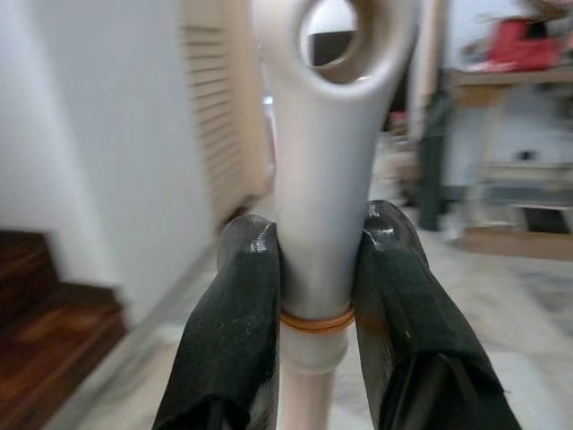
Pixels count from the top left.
The surface at (57, 127) — depth? No need to be exact. Spell it out.
=> eight hundred sixty millimetres
At what distance from the camera does the handle at (327, 161) appear? No need to be exact. Spell it out.
=> sixty-eight millimetres
Looking at this photo, what's the depth of the surface at (281, 196)? No need to be exact. Spell it out.
=> seventy-eight millimetres
Quick one: the surface at (306, 165) or the surface at (337, 313), which is farther out from the camera?
=> the surface at (337, 313)
